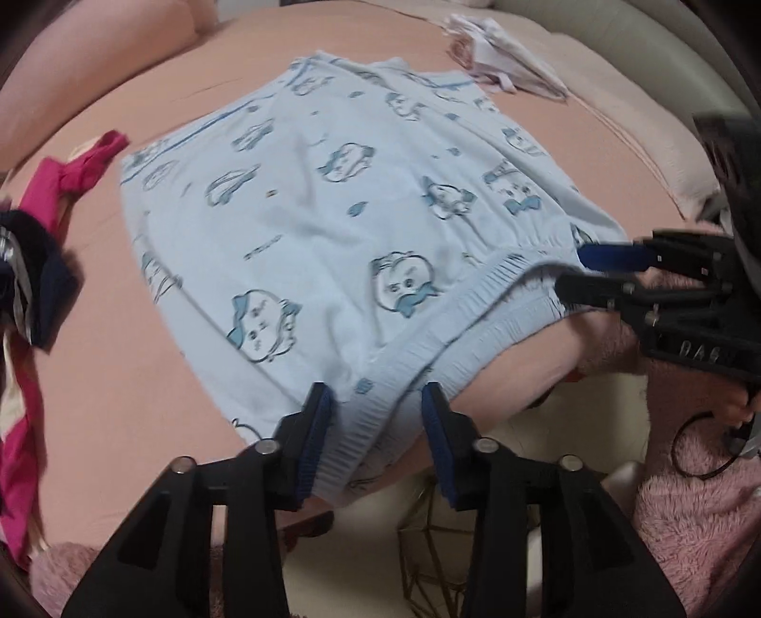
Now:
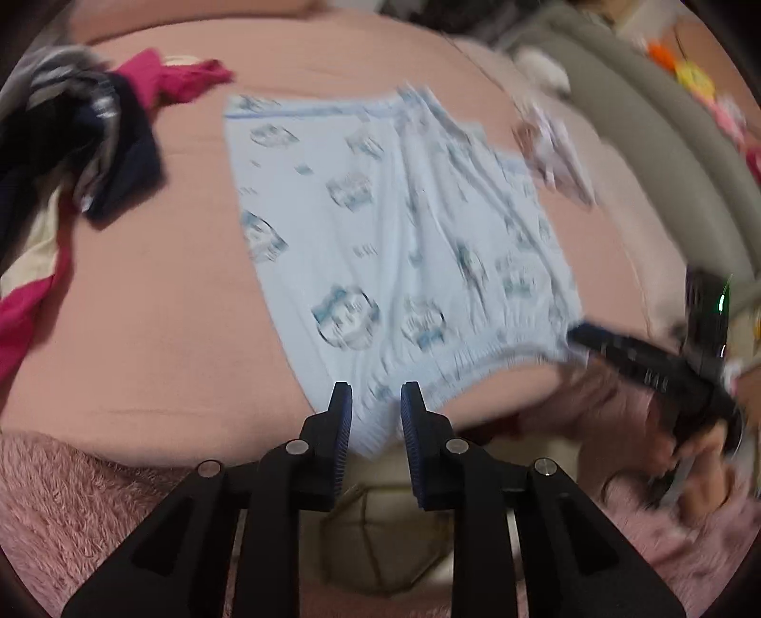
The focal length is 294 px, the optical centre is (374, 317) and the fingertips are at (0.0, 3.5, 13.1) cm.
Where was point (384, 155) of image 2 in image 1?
[274, 131]
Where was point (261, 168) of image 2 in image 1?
[151, 212]
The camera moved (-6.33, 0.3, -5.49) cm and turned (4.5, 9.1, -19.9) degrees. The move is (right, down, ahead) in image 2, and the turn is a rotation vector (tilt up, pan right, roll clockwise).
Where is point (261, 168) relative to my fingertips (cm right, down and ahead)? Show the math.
In image 1: (151, 212)
Lens distortion: too large to triangulate
Estimated depth ~ 19.2 cm
Right of the camera ~ -8.7 cm
Down from the camera ~ -11.4 cm
From the fingertips = (right, down, depth) - fingertips = (-8.7, -11.4, 19.2) - (0.0, 3.5, 13.1) = (-8.7, -14.9, 6.1) cm
Between the fingers? no
